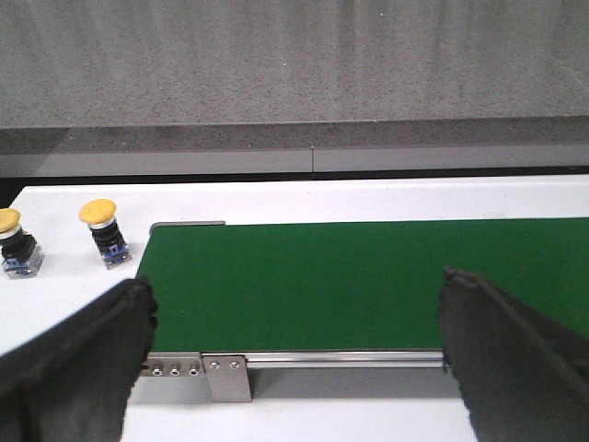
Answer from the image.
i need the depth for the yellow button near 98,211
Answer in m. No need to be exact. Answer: 0.49
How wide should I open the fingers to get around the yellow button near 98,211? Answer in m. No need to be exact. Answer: 0.04
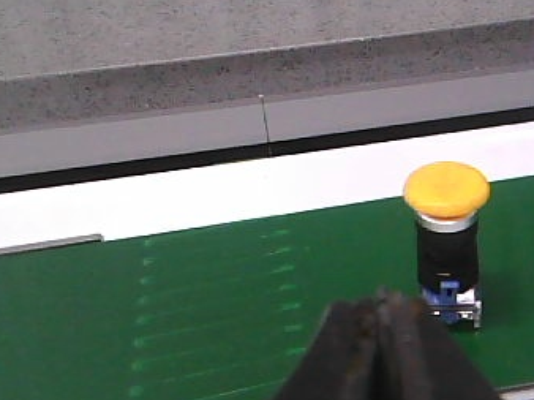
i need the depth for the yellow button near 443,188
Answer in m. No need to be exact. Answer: 0.33
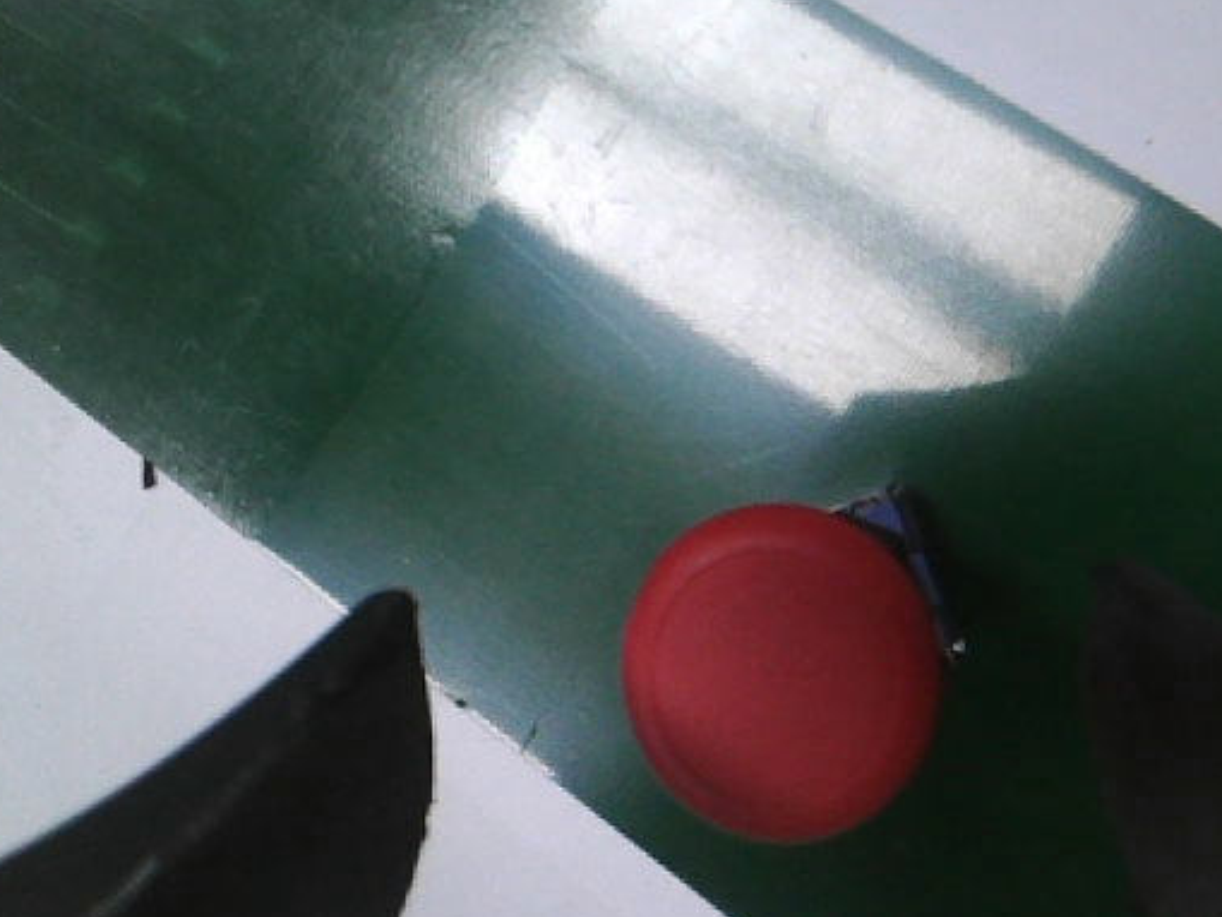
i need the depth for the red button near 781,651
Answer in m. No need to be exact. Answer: 0.13
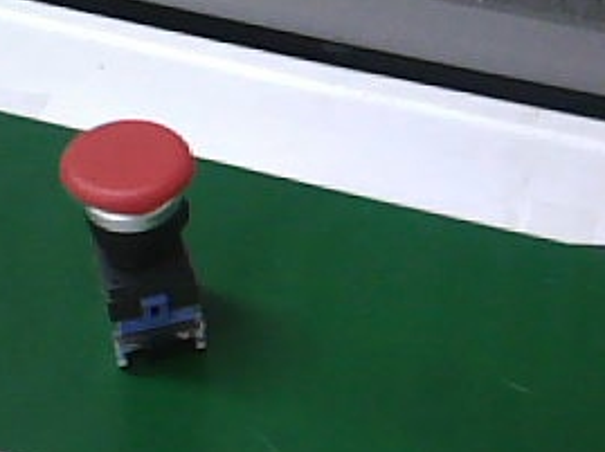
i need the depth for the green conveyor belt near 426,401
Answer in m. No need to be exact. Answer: 0.35
